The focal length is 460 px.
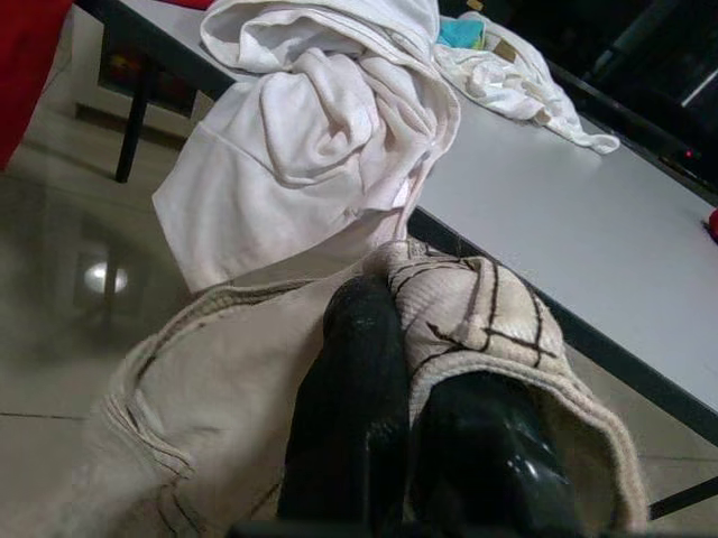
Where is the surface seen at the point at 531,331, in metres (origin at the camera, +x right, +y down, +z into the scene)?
(0.024, 0.009, 0.066)

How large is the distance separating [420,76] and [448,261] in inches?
8.97

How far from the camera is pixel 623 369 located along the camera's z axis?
25.0 centimetres

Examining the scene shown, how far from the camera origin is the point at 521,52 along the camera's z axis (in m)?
0.55

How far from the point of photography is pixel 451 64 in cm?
49.3

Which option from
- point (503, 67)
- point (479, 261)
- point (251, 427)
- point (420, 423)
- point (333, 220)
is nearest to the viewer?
point (420, 423)

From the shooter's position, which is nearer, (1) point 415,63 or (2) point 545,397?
(2) point 545,397

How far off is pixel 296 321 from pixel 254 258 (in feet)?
0.40

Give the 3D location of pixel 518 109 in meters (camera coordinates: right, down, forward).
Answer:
(0.181, -0.188, 0.526)

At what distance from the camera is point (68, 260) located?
1019mm

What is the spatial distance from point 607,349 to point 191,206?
234 mm

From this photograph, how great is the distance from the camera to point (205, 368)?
4.63 inches

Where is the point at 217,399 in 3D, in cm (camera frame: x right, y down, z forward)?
(-3.6, 3.2, 11.3)

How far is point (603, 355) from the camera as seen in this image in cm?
25.0

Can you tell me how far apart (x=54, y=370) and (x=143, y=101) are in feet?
2.23

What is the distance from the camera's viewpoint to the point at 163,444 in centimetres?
12.0

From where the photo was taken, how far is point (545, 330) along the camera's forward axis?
0.222 feet

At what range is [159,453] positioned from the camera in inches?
4.74

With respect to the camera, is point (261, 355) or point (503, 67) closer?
point (261, 355)

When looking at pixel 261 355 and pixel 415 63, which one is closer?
pixel 261 355

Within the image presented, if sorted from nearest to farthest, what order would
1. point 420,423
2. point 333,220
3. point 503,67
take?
point 420,423, point 333,220, point 503,67

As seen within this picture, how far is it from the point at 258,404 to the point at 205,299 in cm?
4.9

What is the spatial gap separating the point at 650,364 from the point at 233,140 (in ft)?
0.82
